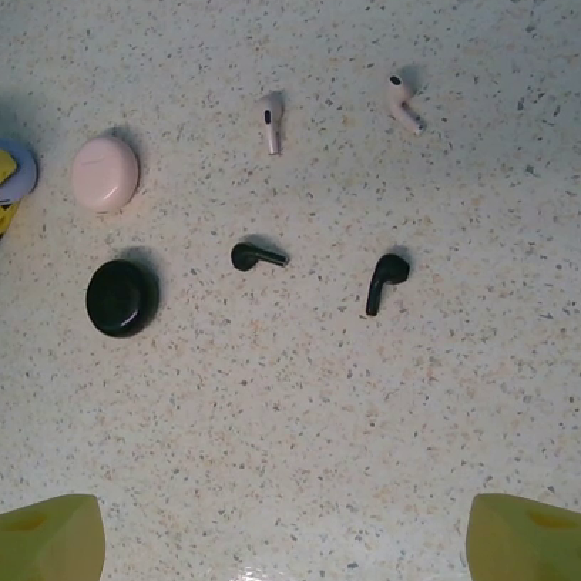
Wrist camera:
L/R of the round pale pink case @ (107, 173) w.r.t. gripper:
left
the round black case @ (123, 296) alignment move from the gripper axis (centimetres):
left 9.4 / down 6.7
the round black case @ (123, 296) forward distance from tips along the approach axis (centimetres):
23.7
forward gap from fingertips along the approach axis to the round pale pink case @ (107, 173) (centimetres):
28.2
